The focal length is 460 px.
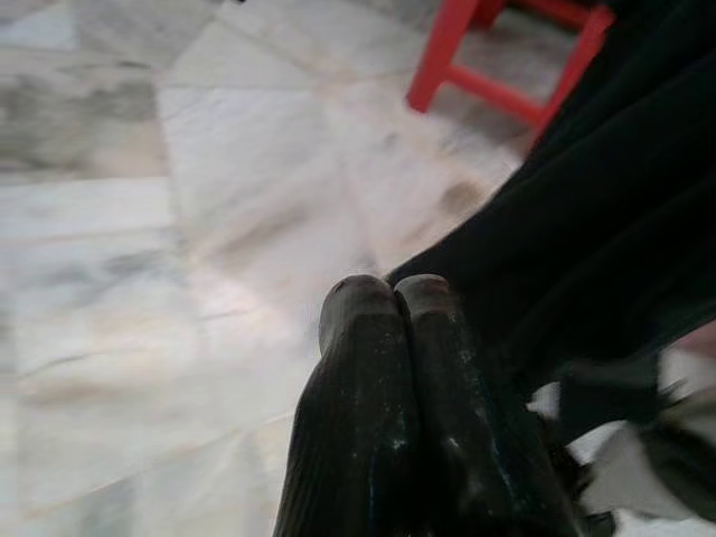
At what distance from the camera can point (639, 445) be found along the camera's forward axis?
0.363 metres

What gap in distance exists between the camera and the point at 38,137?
80.9cm

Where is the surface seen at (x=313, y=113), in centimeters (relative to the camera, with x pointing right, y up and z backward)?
(-9.1, 29.8, -86.5)

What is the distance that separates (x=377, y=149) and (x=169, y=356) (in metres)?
0.505

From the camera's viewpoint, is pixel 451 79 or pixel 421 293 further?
pixel 451 79

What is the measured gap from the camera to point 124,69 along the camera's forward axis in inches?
34.08

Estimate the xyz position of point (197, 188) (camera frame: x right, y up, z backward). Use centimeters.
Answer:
(-28.7, 14.2, -79.3)

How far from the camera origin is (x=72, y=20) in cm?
89.9

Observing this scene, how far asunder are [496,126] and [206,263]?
2.003ft

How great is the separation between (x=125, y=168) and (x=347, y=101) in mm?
425

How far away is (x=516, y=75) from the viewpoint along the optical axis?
0.963m

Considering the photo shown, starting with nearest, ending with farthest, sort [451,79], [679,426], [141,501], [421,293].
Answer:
[421,293] → [679,426] → [141,501] → [451,79]

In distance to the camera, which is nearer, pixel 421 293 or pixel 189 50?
pixel 421 293

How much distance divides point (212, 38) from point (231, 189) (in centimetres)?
35.6

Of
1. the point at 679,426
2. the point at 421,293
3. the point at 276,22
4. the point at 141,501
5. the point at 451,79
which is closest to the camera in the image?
the point at 421,293

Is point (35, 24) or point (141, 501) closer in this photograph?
point (141, 501)

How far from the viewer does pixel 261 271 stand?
2.435 ft

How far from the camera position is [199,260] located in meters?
0.744

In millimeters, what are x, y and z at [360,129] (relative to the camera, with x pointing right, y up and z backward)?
(-1, 267, -861)

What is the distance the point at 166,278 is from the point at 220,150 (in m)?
0.255

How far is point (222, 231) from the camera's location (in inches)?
30.17

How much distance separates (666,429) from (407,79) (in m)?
0.786

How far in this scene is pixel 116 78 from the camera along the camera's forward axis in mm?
857
